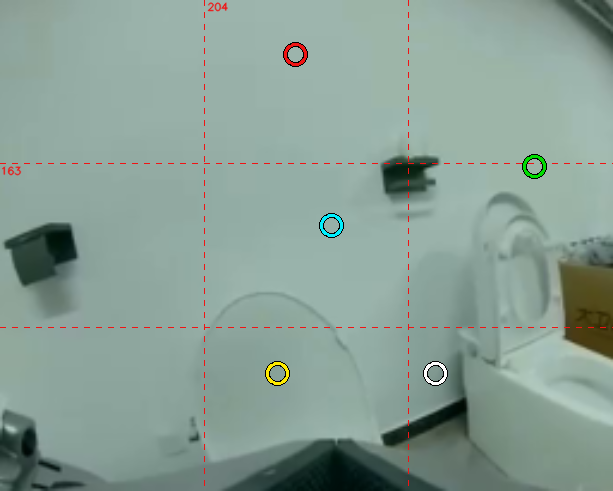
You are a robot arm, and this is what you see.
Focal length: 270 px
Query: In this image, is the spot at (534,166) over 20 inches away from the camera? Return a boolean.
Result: True
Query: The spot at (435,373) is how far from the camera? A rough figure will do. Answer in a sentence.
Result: The camera is 36 inches from the spot at (435,373).
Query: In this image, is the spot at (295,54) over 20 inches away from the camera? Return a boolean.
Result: True
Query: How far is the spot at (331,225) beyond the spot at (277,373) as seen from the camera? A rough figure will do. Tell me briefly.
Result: Around 14 inches, I think.
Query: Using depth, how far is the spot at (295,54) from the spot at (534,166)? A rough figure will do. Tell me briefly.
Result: Roughly 44 inches in a straight line.
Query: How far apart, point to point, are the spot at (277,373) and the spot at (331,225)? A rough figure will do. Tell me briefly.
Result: roughly 19 inches
